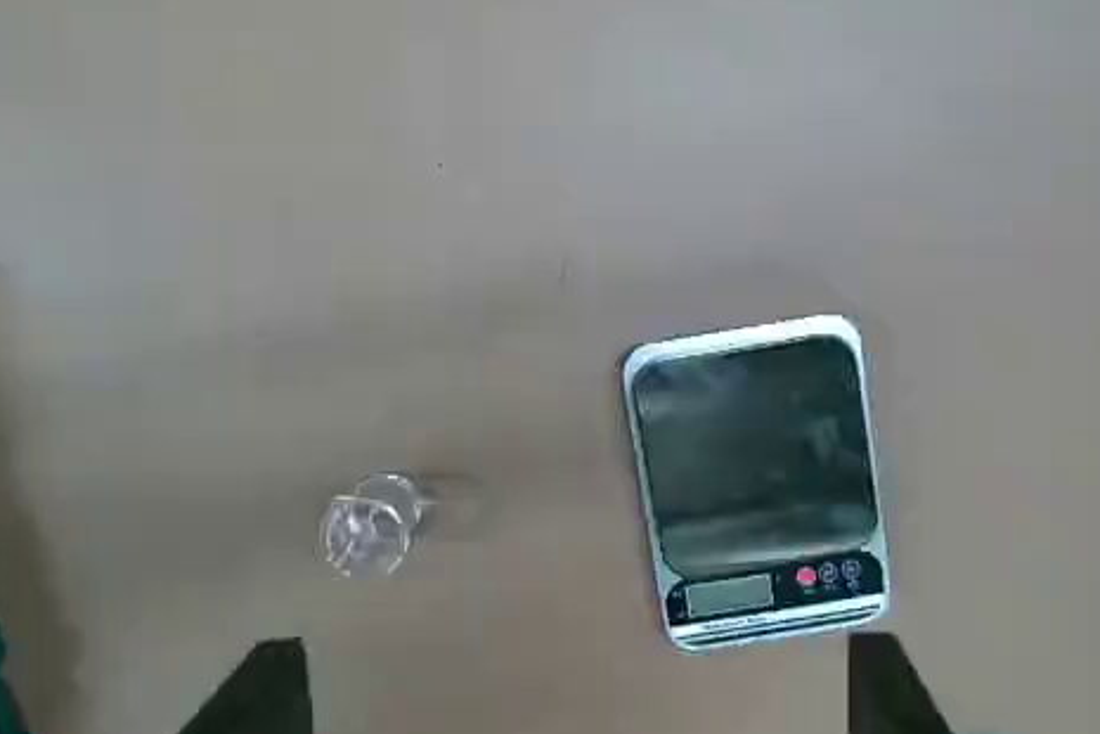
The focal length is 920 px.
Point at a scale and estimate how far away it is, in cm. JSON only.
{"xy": [753, 434], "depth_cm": 55.2}
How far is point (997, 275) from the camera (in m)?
0.57
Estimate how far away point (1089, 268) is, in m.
0.57
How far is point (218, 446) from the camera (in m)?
0.57
